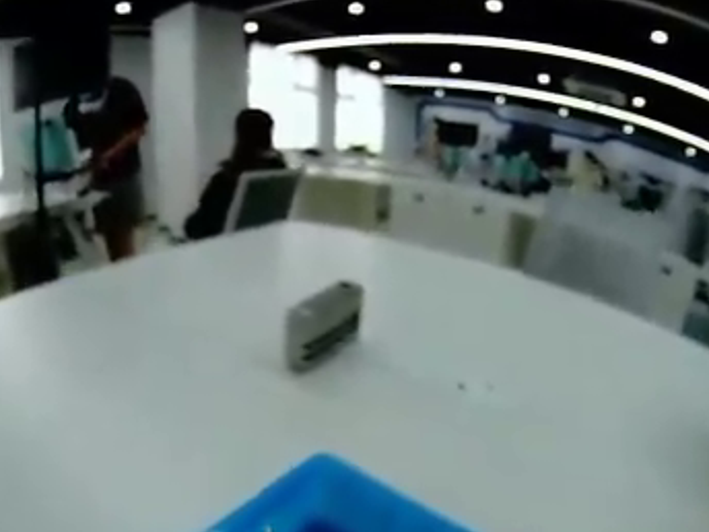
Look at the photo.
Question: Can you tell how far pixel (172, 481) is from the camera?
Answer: 0.27 metres.

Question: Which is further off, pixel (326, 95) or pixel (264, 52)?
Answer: Pixel (326, 95).

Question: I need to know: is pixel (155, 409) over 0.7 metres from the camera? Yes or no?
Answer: No.

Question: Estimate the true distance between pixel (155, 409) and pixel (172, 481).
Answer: 0.10 metres.

